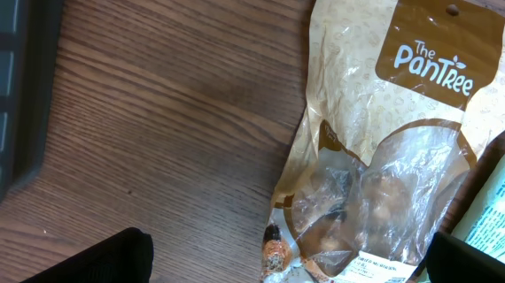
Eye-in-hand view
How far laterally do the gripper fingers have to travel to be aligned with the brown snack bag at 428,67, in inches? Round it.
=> About 3 inches right.
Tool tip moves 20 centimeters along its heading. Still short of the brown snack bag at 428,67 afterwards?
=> Nope
